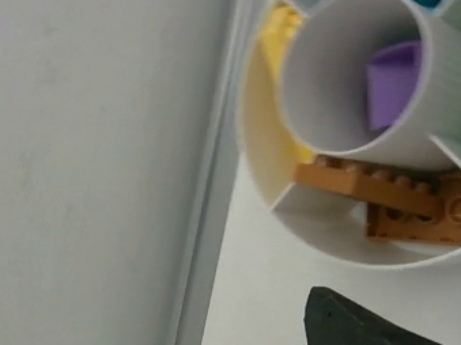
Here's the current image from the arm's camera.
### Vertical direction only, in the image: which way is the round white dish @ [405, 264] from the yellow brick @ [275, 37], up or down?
down

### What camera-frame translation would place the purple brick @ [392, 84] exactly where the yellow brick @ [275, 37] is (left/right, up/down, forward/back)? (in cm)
left by 4.7, up by 2.5 and forward by 1.3

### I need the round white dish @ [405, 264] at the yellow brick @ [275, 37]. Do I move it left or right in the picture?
left

